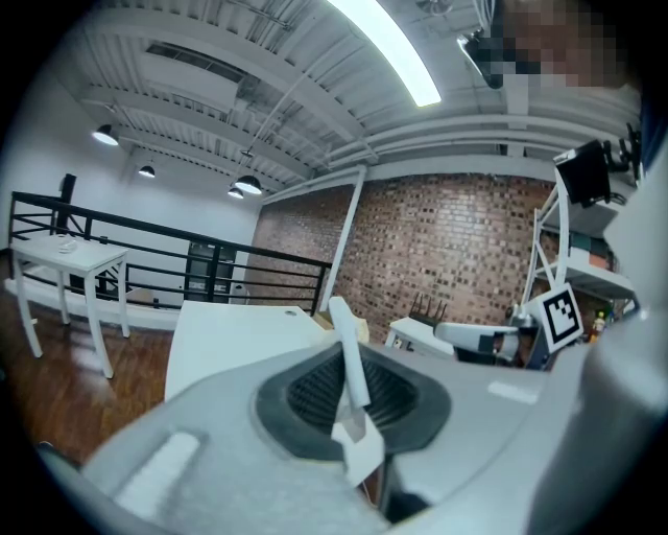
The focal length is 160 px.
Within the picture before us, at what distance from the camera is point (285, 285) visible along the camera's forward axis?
1.875 metres

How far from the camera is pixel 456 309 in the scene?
121.8cm

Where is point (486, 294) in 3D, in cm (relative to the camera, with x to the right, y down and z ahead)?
(126.7, 24.4, 106.5)

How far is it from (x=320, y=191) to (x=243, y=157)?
2.336 meters

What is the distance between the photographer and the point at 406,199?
1.697 metres

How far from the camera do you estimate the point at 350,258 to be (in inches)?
84.49

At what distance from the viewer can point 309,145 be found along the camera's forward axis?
236.2 cm

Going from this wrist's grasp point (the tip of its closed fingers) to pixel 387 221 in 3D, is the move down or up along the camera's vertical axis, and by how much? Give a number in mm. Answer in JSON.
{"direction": "up", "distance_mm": 605}

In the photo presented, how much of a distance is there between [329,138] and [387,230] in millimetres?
1788

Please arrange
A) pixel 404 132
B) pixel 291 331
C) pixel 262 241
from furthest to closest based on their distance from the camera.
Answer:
1. pixel 262 241
2. pixel 404 132
3. pixel 291 331

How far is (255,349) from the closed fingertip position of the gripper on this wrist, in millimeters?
477

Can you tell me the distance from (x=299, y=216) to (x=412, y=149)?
8.207ft

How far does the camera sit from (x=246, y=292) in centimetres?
487.1

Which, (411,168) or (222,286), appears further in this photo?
(222,286)

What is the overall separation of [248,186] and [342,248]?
6.359ft

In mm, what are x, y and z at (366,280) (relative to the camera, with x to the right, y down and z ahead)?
(319, 178, 1913)

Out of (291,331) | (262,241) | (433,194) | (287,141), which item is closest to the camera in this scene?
(291,331)

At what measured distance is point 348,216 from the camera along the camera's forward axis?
82.64 inches

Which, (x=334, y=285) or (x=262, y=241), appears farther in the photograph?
(x=262, y=241)

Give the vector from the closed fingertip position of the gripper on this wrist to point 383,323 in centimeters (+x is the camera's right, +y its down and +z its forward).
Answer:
(47.0, 59.1, 156.7)

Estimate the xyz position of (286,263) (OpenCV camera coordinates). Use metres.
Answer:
(-1.191, -0.050, 3.329)

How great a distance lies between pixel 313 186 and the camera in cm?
306.2

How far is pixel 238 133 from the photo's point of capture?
6.442 ft

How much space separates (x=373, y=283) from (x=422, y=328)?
0.861m

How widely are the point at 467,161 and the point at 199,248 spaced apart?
6.764 metres

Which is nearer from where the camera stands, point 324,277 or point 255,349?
point 255,349

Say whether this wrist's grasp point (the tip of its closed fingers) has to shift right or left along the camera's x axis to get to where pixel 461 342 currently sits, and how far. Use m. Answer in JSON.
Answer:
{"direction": "right", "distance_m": 0.134}
